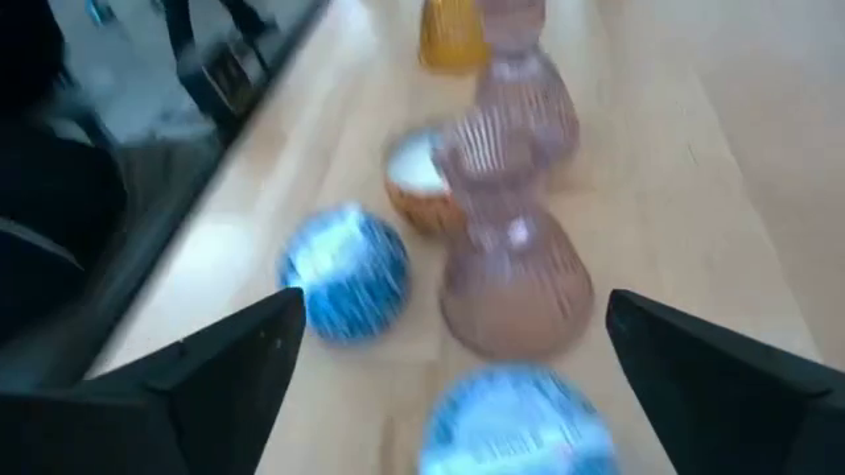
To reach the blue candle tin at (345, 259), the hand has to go left.
